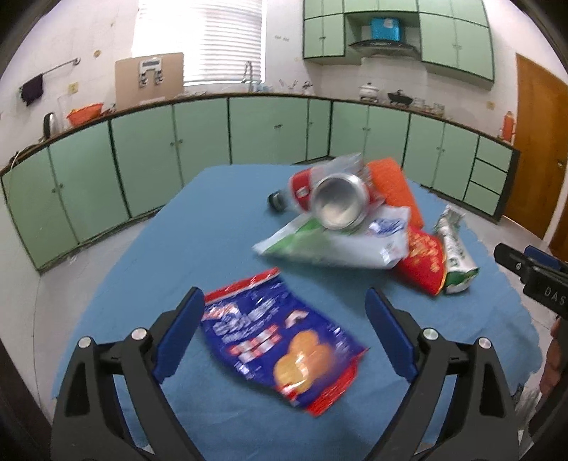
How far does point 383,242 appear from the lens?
0.185 metres

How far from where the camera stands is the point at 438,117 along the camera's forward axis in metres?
1.468

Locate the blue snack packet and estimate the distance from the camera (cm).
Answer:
(280, 340), 15.4 cm

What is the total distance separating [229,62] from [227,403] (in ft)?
7.972

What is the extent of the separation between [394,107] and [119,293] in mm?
2405

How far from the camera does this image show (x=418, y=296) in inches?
7.85

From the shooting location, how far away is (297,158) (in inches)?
84.96

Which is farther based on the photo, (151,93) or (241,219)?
(151,93)

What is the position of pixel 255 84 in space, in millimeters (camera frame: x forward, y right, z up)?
(1955, -337, 1612)

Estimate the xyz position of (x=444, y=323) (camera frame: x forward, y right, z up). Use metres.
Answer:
(0.165, 0.162, -0.093)

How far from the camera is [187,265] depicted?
0.790 ft

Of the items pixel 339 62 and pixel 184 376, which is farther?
pixel 339 62

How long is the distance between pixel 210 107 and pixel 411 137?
1825mm

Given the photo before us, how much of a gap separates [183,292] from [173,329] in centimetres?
15.1

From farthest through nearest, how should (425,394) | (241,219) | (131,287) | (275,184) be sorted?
(275,184) > (241,219) > (131,287) > (425,394)

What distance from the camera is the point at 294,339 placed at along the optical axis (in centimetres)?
15.4

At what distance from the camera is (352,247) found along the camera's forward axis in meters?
0.190

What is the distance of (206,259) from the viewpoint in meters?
0.251

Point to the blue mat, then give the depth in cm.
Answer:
[198,227], 31.0 cm
